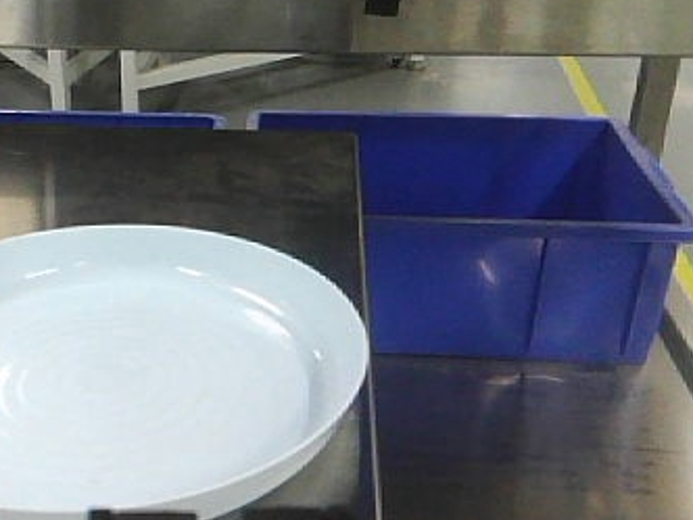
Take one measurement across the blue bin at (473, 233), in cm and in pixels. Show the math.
True span ≈ 24.7 cm
Edge pixels: (471, 353), (475, 117)
Span in the image = √((475 - 471)² + (353 - 117)²) = 236 px
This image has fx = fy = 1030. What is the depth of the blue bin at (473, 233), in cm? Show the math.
Distance = focal length · true span / span in the image = 1030 · 24.7 / 236 = 107.8 cm
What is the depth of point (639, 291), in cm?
101.5
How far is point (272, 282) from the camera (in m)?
0.405
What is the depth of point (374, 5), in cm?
55.1
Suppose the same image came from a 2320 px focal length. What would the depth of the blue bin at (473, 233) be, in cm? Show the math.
Distance = focal length · true span / span in the image = 2320 · 24.7 / 236 = 242.8 cm
